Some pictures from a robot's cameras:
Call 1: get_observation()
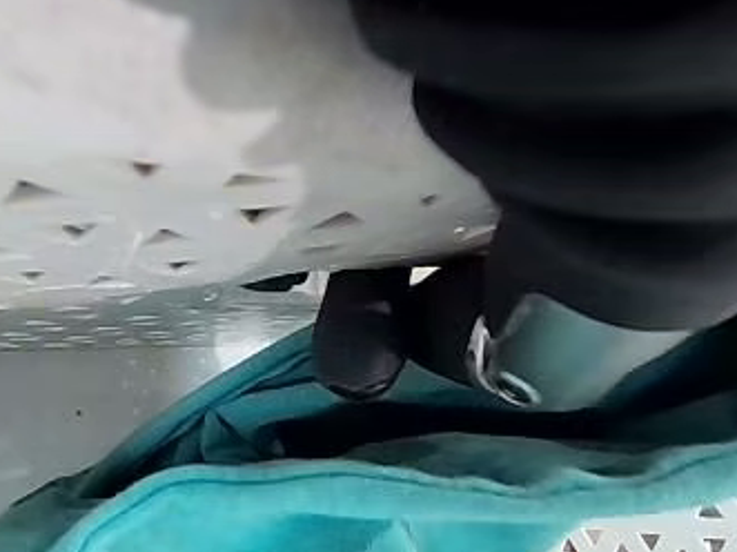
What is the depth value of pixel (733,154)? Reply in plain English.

The z-distance from the camera to pixel (733,154) is 6.5cm.

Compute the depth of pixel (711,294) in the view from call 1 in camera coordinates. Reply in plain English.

Pixel (711,294) in the view from call 1 appears at a camera distance of 8.3cm.

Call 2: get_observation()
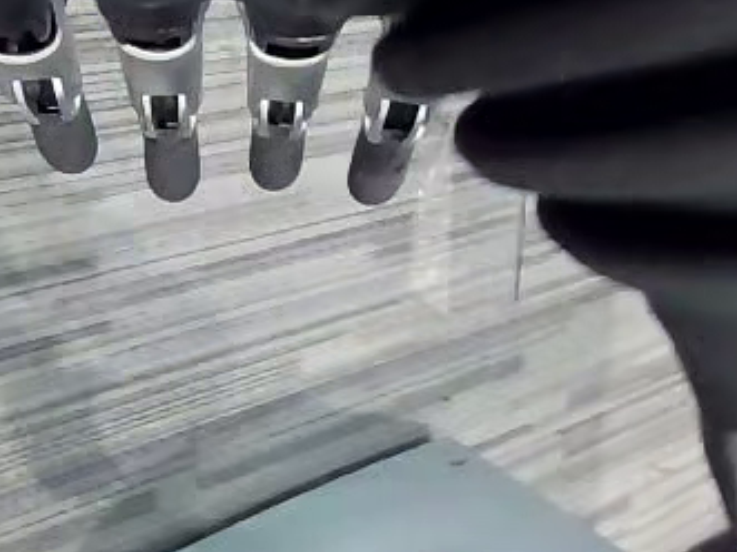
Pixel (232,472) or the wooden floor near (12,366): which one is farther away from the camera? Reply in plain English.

Checking pixel (232,472) against the wooden floor near (12,366), the farther from the camera turns out to be pixel (232,472).

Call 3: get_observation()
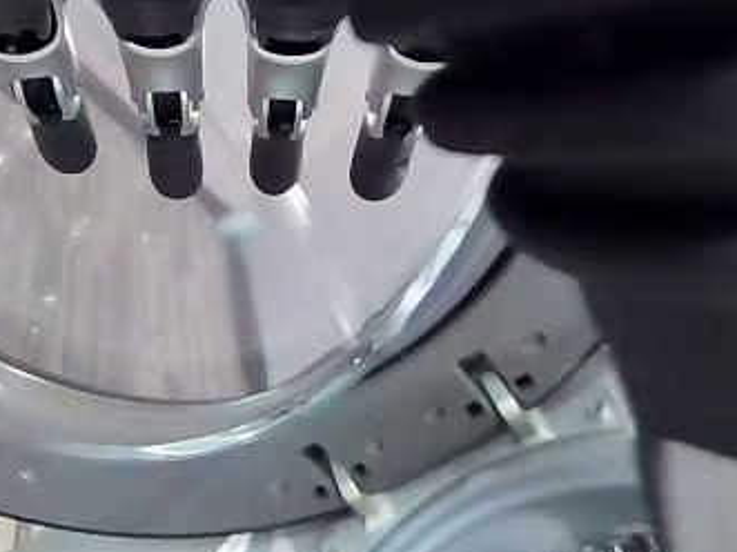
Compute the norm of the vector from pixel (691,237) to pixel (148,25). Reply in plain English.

The vector from pixel (691,237) to pixel (148,25) has a length of 10.4cm.

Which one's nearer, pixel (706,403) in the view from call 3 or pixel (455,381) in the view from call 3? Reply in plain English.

Of pixel (706,403) in the view from call 3 and pixel (455,381) in the view from call 3, nearest the camera position is pixel (706,403) in the view from call 3.

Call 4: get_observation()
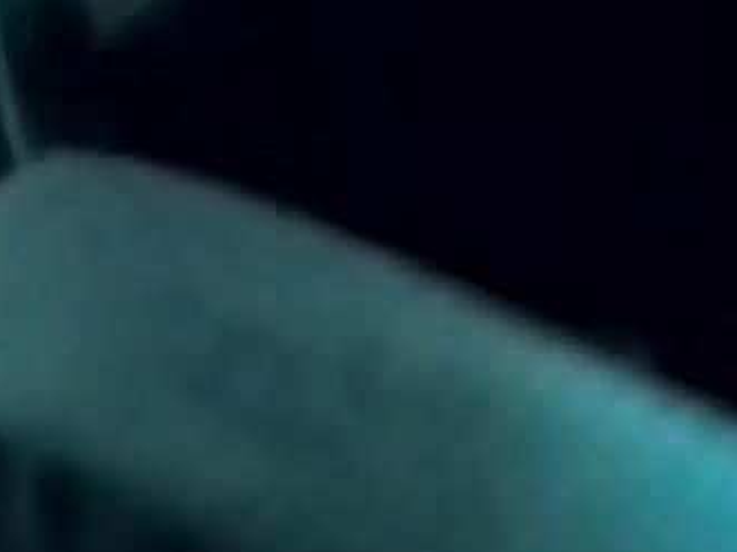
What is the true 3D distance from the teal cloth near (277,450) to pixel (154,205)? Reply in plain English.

Measured point to point, the teal cloth near (277,450) and pixel (154,205) are 2.1cm apart.

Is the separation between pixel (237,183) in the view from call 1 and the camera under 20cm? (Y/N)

Y

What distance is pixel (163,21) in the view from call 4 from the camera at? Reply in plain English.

Measured from the camera, pixel (163,21) in the view from call 4 is 6.2cm away.

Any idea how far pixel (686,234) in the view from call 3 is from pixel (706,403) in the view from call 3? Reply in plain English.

The vector from pixel (686,234) in the view from call 3 to pixel (706,403) in the view from call 3 has a length of 2.5cm.

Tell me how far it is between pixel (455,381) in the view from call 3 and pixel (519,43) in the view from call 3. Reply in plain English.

Straight-line distance, pixel (455,381) in the view from call 3 to pixel (519,43) in the view from call 3: 26.8cm.

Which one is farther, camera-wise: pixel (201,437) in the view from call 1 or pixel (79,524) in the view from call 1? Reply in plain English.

Comparing pixel (79,524) in the view from call 1 and pixel (201,437) in the view from call 1, the more distant object is pixel (201,437) in the view from call 1.

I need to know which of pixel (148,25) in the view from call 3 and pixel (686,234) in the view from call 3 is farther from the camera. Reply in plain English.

Of the two, pixel (148,25) in the view from call 3 and pixel (686,234) in the view from call 3, the farther is pixel (148,25) in the view from call 3.

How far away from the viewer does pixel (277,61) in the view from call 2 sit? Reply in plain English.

Pixel (277,61) in the view from call 2 lies at roughly 13.5cm from the camera.

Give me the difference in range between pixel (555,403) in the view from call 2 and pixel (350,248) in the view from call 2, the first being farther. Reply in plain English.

Relative to pixel (350,248) in the view from call 2, pixel (555,403) in the view from call 2 is further back by 29.7cm.

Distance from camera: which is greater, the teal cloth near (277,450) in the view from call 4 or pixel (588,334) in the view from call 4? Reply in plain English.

As for the teal cloth near (277,450) in the view from call 4 and pixel (588,334) in the view from call 4, the farther away is pixel (588,334) in the view from call 4.

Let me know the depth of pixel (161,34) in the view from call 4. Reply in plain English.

The range from the camera to pixel (161,34) in the view from call 4 is 6.2cm.

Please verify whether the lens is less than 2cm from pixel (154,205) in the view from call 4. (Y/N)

N

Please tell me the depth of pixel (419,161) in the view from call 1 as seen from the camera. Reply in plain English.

Pixel (419,161) in the view from call 1 has a depth from the camera of 9.5cm.

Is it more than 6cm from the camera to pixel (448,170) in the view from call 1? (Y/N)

Y

